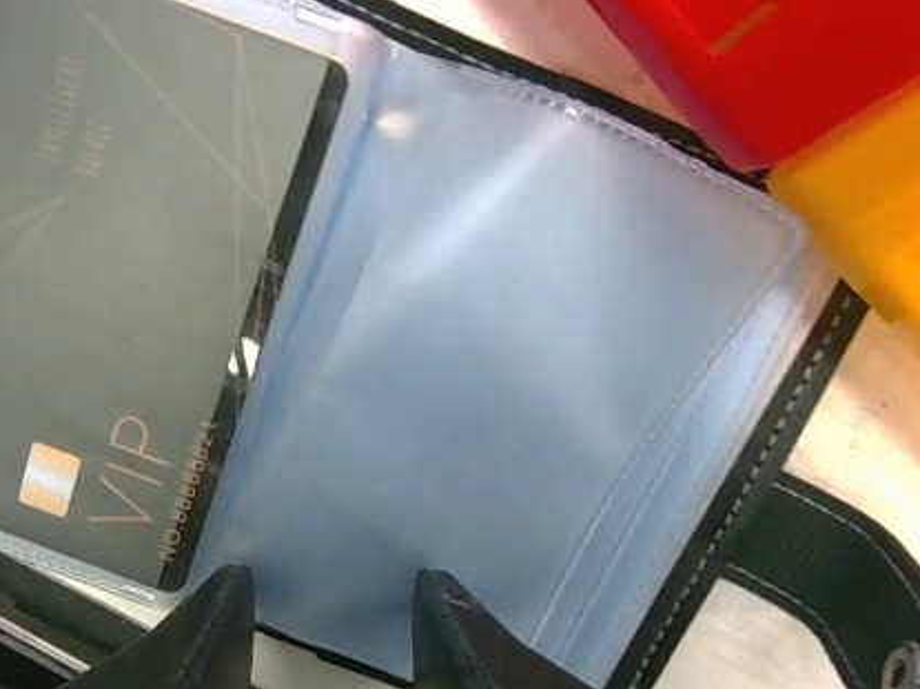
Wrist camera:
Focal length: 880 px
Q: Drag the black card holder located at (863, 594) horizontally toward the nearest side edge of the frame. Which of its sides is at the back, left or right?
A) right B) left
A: B) left
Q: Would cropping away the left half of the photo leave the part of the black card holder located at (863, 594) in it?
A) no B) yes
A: B) yes
